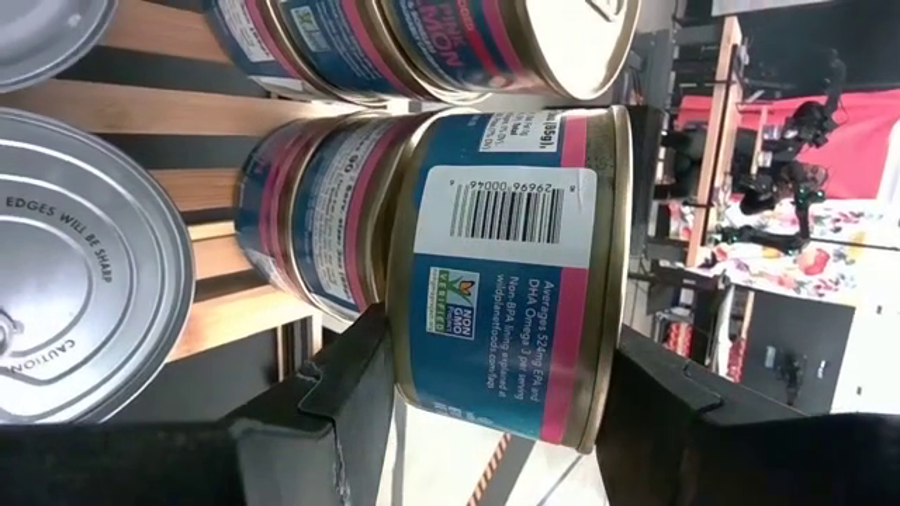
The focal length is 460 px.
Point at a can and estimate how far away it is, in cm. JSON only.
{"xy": [513, 222], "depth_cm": 8.7}
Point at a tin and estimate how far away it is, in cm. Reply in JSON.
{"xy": [348, 48], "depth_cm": 13.3}
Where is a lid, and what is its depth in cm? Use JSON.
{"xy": [94, 309], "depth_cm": 12.3}
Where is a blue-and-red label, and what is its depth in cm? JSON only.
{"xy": [454, 34], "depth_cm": 11.7}
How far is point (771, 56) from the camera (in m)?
2.786
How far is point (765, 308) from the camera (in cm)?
249.7
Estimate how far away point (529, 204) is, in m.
0.087
